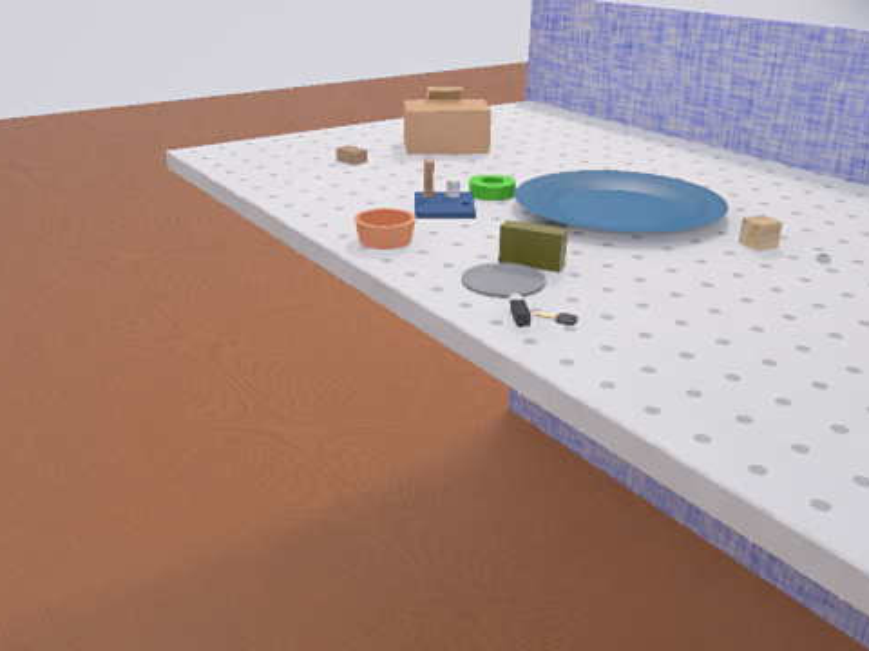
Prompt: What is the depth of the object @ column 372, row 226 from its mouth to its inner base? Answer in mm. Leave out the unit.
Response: 24

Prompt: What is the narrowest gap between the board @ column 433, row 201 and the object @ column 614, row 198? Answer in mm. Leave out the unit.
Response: 51

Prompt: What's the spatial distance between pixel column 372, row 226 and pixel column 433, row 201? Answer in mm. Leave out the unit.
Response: 174

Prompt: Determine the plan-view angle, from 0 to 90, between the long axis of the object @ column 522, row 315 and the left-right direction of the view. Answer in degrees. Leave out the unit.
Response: 85

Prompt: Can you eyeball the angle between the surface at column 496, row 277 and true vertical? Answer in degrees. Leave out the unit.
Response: 90

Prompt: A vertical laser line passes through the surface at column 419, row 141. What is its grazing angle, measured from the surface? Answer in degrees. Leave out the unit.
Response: 0

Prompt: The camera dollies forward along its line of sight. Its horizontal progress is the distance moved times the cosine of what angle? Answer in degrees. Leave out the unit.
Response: 25

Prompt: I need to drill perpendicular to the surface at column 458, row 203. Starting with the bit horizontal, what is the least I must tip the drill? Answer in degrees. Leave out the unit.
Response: 86

